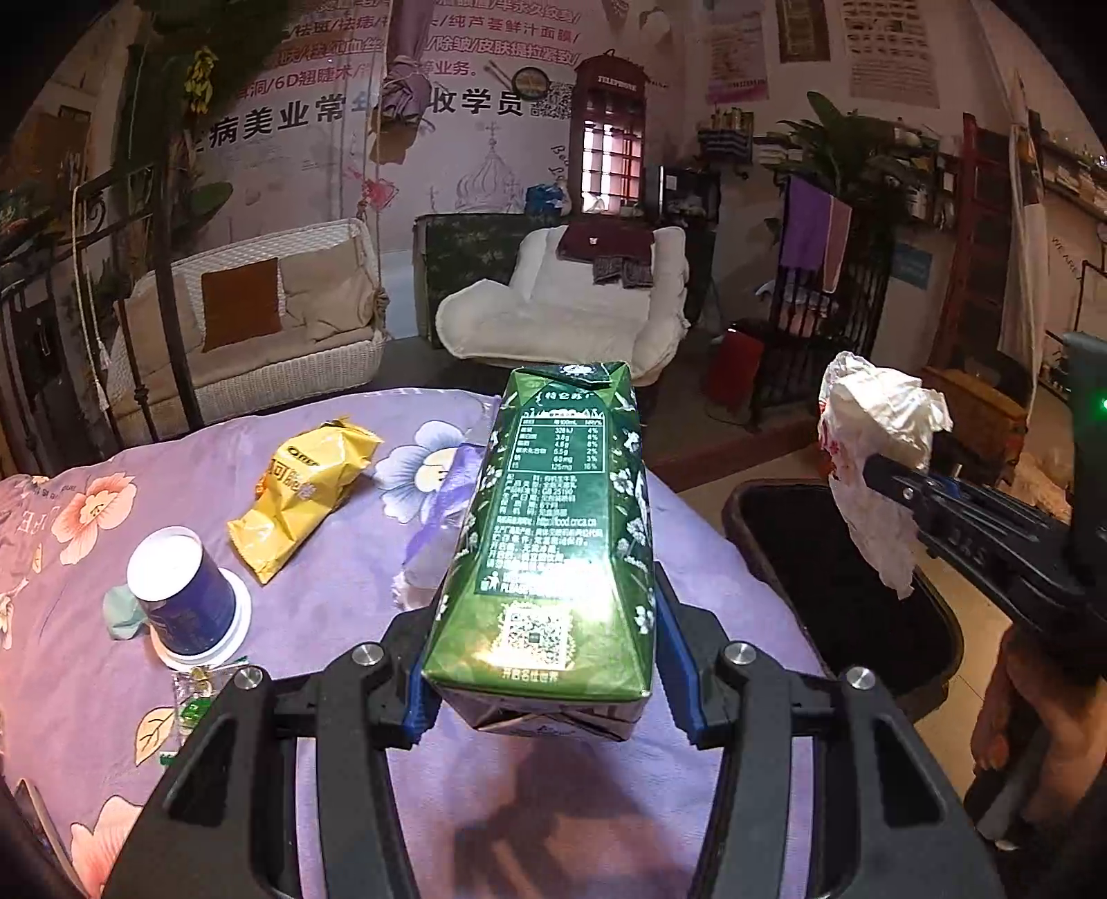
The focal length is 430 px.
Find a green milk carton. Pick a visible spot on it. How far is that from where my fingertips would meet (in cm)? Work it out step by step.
Where the fingertips would meet: at (554, 575), depth ≈ 13.1 cm
Green milk carton: at (554, 526), depth ≈ 9.2 cm
Forward = object depth − fingertip depth = 9.2 − 13.1 = -3.9 cm
Right of the fingertips ≈ 0.0 cm
Down from the fingertips ≈ -2.1 cm
Distance = √(forward² + right² + down²) = √((-3.9)² + 0.0² + (-2.1)²) = 4.4 cm
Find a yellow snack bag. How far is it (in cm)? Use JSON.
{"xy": [305, 492], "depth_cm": 27.9}
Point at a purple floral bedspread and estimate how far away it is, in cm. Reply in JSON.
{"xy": [333, 595], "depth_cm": 24.9}
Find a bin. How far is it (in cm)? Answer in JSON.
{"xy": [838, 588], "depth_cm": 41.8}
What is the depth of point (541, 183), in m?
2.25
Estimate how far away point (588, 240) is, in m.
1.66
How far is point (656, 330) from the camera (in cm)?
112.4
